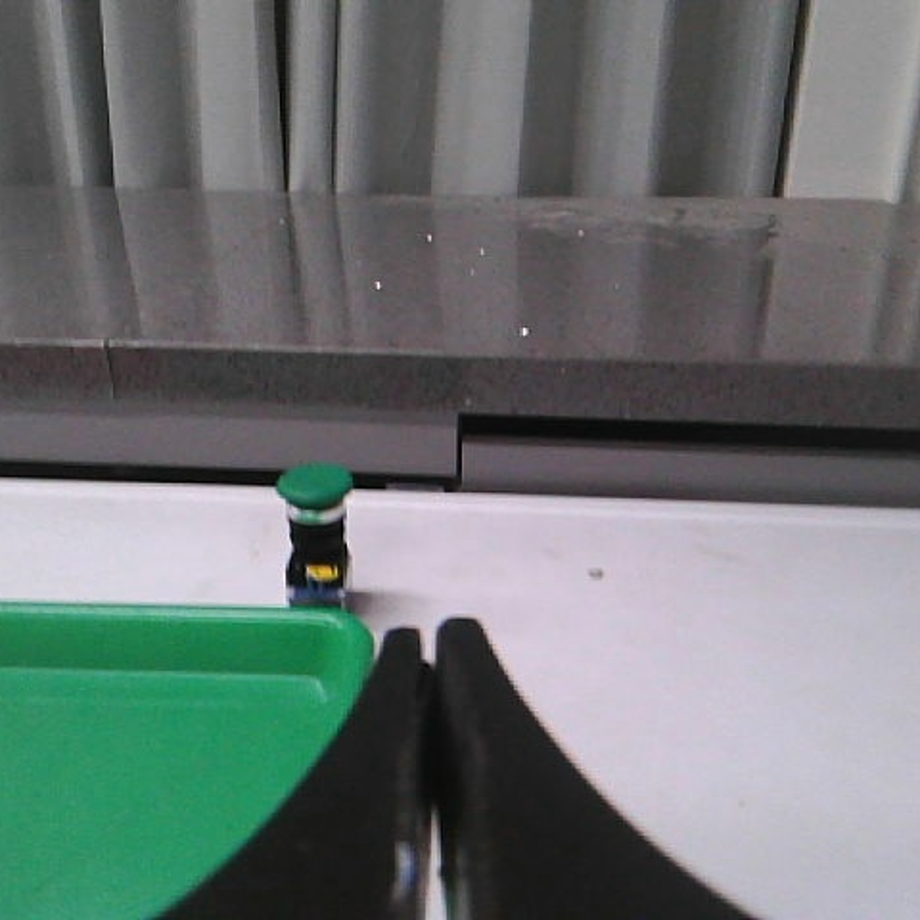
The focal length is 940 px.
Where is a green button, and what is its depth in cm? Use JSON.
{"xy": [313, 487], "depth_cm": 46.0}
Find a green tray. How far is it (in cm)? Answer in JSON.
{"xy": [29, 758], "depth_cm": 39.9}
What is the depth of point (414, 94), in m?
1.163
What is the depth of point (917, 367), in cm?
56.0
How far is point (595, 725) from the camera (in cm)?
41.7
